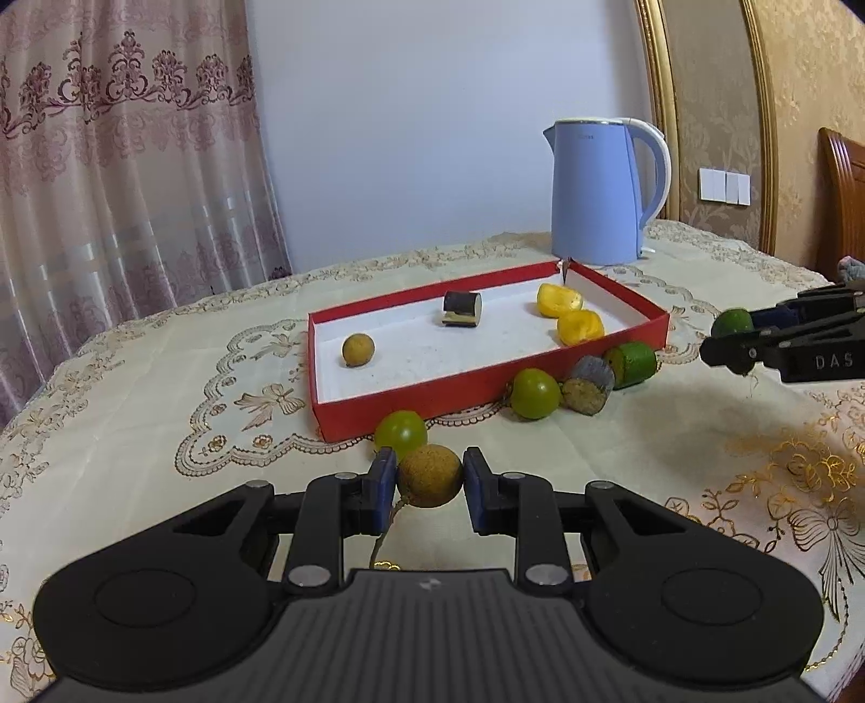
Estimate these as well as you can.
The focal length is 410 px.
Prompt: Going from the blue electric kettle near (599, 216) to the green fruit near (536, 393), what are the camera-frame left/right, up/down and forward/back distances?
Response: 18.4 cm to the left, 24.1 cm down, 27.9 cm back

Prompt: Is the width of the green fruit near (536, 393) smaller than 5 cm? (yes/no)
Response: yes

